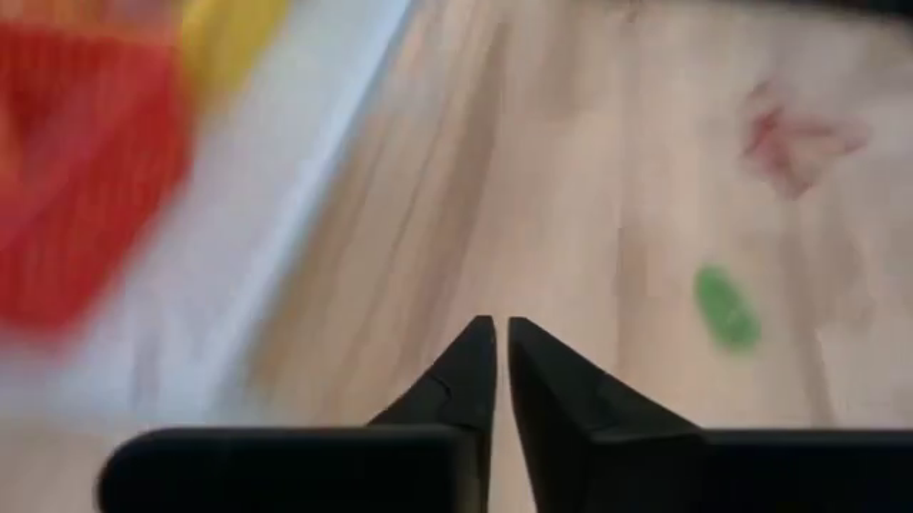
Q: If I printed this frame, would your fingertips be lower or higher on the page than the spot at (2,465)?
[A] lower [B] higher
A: B
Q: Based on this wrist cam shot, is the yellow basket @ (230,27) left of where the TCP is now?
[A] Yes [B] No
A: A
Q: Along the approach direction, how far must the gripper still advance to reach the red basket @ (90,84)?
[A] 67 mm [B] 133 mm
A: A
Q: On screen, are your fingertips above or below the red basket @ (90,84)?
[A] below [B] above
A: A
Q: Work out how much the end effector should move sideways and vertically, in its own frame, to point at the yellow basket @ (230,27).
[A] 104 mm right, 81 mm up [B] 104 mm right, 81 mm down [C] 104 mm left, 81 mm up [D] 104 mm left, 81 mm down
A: C
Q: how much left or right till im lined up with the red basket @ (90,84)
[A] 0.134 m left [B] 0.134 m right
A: A
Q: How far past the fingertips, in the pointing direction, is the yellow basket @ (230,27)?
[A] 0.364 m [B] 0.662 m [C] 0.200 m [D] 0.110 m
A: D
